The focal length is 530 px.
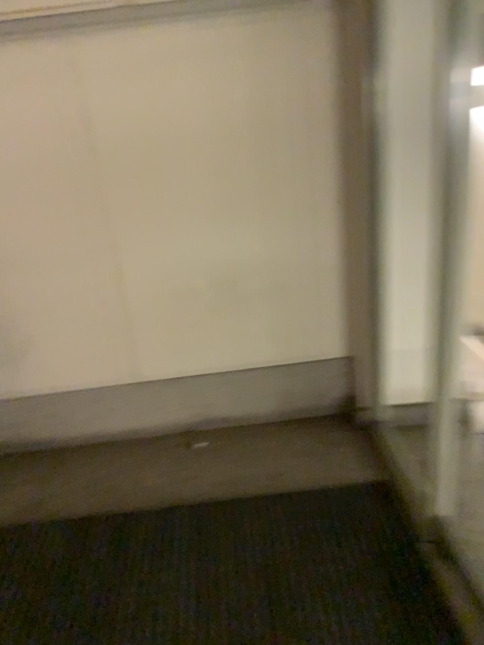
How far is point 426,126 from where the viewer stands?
194cm

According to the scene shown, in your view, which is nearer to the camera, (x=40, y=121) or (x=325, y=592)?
(x=325, y=592)

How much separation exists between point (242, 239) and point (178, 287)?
0.33 metres

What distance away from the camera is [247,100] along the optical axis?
196 cm

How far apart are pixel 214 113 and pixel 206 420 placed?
4.39 feet

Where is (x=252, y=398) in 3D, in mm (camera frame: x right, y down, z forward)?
(51, 379, 2434)

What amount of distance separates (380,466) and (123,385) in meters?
1.16

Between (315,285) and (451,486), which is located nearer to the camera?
(451,486)

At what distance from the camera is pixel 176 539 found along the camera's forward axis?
6.13 feet

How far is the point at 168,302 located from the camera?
2252 millimetres

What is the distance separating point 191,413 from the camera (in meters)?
2.45

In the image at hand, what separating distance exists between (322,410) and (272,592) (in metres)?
0.98

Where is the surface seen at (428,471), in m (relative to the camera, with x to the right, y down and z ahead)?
(0.70, 0.58, 1.97)

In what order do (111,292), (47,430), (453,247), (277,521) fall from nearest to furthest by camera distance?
(453,247), (277,521), (111,292), (47,430)

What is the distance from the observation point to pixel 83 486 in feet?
7.15

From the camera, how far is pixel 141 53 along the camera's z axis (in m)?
1.89

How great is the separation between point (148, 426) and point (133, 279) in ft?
2.34

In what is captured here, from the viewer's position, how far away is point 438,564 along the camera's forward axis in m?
1.64

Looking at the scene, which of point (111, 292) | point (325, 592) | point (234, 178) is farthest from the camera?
point (111, 292)

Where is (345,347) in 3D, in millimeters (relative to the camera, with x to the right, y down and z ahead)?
(467, 144, 2369)

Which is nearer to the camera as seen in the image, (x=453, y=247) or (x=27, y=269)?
(x=453, y=247)

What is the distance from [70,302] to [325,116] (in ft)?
4.16

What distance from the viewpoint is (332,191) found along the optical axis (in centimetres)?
211
